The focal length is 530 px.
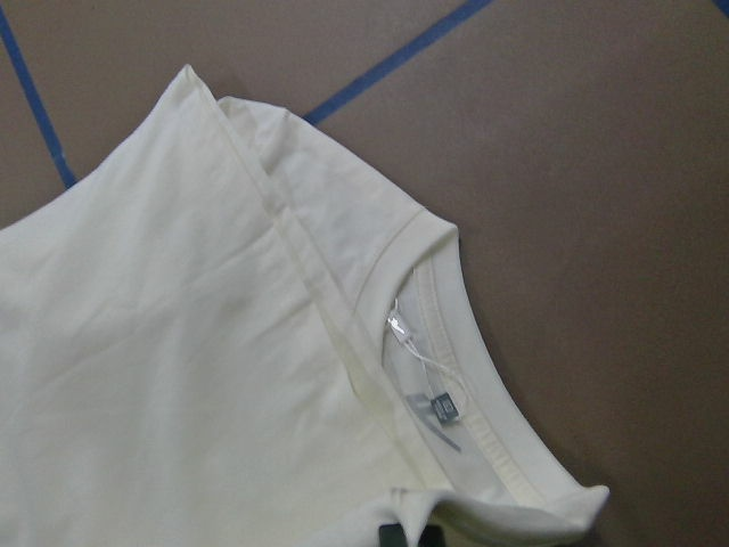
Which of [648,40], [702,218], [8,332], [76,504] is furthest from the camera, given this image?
[8,332]

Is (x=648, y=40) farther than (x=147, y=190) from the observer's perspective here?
No

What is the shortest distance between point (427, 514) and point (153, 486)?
0.730 ft

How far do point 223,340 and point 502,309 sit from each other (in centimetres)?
16.5

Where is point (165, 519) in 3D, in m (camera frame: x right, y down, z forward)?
(-0.117, 0.145, 0.308)

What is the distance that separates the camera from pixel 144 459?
317 mm

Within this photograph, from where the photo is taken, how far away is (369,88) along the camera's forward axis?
1.072 ft

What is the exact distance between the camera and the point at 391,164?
1.029 ft

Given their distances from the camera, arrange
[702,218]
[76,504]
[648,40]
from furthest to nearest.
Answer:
[76,504] > [648,40] > [702,218]

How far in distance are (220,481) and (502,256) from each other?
0.20 m

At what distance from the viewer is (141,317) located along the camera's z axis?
13.13 inches

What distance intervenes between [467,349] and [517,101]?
0.14 metres

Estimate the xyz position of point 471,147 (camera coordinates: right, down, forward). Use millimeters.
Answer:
(60, -72, 303)

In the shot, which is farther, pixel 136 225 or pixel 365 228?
pixel 136 225

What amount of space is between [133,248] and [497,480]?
0.855 feet

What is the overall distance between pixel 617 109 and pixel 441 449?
0.21 meters

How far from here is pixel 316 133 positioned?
32.6 cm

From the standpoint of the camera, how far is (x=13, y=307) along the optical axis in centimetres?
35.9

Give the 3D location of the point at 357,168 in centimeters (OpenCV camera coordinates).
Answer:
(-0.5, -6.2, 31.7)

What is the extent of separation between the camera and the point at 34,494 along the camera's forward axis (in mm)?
332

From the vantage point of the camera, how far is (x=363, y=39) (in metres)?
0.33

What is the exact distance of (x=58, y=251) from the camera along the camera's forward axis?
35.9 cm

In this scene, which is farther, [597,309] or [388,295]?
[388,295]
